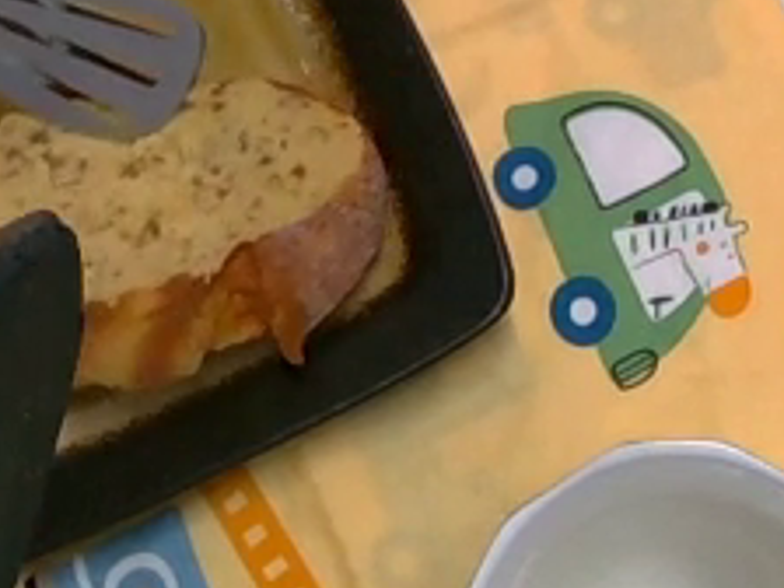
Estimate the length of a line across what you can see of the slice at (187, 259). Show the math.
Physical size ≈ 6.1 cm
Edges: (167, 128), (202, 357)
Apparent size = √((202 − 167)² + (357 − 128)²) = 232 px
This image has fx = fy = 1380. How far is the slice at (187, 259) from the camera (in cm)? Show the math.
Depth = focal length × physical size / apparent size = 1380 × 6.1 / 232 = 36.3 cm
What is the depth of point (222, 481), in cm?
36.7
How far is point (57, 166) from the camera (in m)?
0.355
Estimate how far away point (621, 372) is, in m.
0.371
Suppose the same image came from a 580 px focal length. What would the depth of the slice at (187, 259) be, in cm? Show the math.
Depth = focal length × physical size / apparent size = 580 × 6.1 / 232 = 15.2 cm
